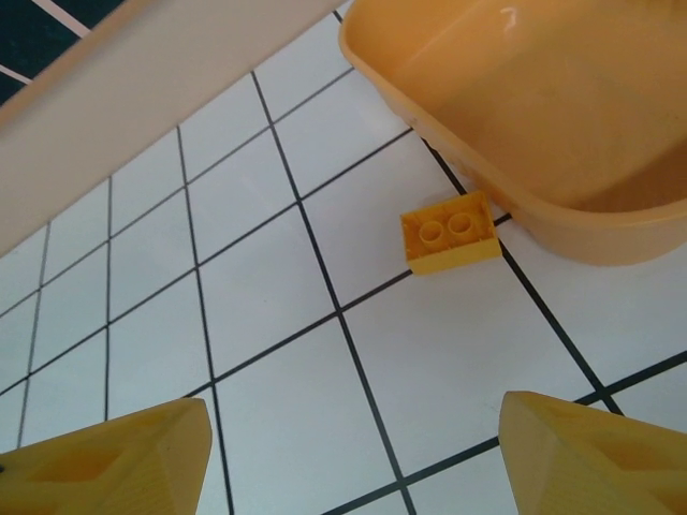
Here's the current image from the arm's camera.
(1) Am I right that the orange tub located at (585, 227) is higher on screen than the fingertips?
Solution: Yes.
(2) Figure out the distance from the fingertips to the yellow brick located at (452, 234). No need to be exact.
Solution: 6 in, roughly.
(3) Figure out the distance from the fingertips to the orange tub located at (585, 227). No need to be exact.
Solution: 5 in, roughly.
